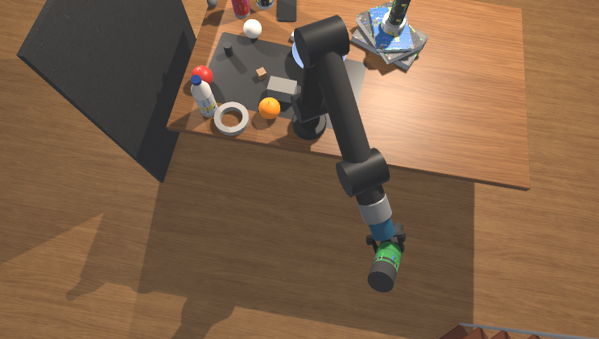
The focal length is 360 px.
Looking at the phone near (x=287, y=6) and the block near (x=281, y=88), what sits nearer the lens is the block.
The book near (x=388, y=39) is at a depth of 1.28 m.
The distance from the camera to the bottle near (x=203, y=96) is 1.13 m.
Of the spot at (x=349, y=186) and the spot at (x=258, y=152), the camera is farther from the spot at (x=258, y=152).
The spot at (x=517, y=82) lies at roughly 1.31 m from the camera.
